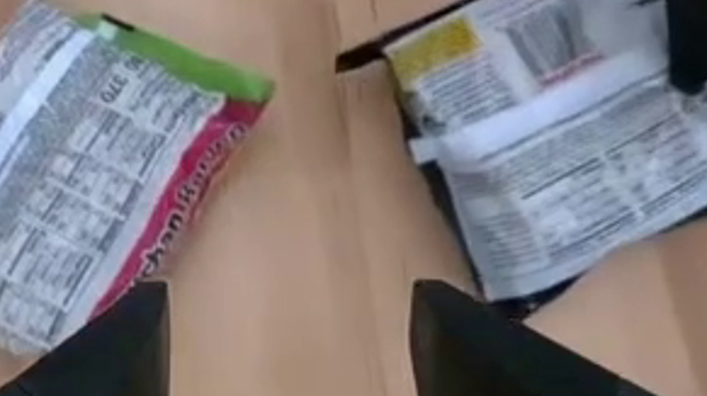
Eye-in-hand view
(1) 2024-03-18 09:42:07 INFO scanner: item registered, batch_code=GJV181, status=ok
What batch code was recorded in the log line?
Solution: GJV181
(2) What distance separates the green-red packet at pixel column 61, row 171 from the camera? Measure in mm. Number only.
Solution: 263
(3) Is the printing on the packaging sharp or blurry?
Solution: Mostly blurry
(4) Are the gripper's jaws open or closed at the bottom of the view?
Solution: The gripper's jaws are open, with a wide gap between them.
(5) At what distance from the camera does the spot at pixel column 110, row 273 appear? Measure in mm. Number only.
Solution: 259
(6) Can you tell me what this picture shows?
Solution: Two printed packets lie on a light brown surface, with the dark jaws of a gripper at the bottom edge.
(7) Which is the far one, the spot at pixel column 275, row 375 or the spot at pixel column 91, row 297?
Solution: spot at pixel column 275, row 375
